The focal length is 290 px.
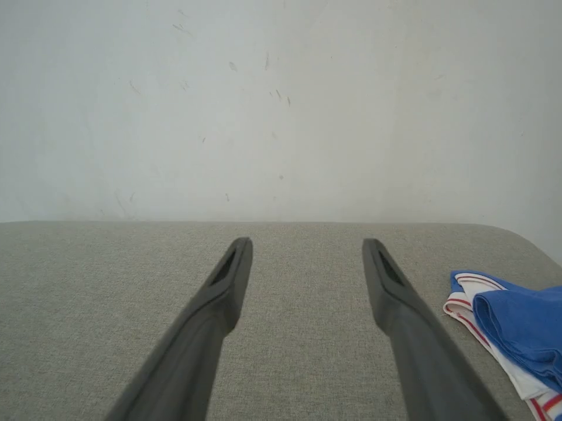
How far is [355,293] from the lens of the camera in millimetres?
322

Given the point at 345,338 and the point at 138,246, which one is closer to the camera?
the point at 345,338

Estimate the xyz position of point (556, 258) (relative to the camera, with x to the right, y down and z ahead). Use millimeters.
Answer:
(634, 111, 594)

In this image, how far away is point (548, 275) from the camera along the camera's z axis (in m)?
0.343

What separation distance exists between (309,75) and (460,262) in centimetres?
39.3

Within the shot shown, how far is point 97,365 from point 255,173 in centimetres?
42.9

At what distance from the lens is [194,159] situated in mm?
627

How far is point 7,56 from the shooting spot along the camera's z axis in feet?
1.922

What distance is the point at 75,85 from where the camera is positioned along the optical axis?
1.940ft

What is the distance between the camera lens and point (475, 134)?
1.671 feet

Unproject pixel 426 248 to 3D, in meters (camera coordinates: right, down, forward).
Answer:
(0.213, 0.056, 0.406)

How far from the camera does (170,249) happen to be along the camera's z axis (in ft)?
1.439

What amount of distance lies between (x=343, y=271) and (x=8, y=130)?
78.9cm

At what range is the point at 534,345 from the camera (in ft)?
0.738

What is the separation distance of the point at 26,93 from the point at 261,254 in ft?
2.029

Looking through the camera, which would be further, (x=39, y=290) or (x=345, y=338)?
(x=39, y=290)

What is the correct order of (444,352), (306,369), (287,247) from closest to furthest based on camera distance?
(444,352) → (306,369) → (287,247)

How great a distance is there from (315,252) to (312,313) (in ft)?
0.386

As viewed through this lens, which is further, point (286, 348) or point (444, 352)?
point (286, 348)

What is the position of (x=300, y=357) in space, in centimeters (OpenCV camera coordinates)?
(1.7, 13.2, 25.7)

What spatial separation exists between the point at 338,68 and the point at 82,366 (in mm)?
531

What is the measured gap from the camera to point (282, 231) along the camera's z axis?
0.473 m

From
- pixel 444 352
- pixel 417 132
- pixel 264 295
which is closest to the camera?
pixel 444 352
